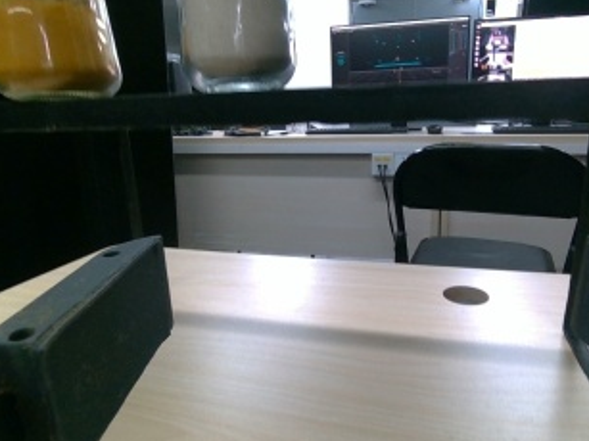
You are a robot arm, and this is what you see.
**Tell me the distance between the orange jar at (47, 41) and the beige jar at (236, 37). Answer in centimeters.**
Straight line: 11.2 centimeters.

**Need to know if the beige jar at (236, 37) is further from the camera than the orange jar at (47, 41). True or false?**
false

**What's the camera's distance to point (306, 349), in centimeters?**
The camera is 37.8 centimeters from point (306, 349).

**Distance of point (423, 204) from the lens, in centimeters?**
95.8 centimeters or so.

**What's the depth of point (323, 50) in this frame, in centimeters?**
Estimated at 369.7 centimeters.

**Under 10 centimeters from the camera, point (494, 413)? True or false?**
false

